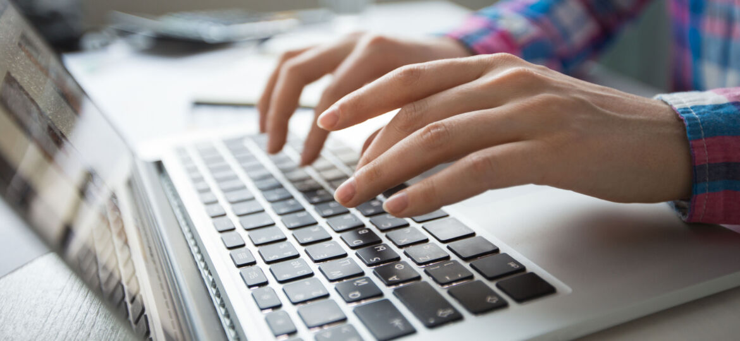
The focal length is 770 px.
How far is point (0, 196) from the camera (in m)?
0.186
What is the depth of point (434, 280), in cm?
23.1
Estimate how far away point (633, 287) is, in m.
0.225
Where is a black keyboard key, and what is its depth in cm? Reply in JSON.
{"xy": [427, 304], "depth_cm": 21.9}
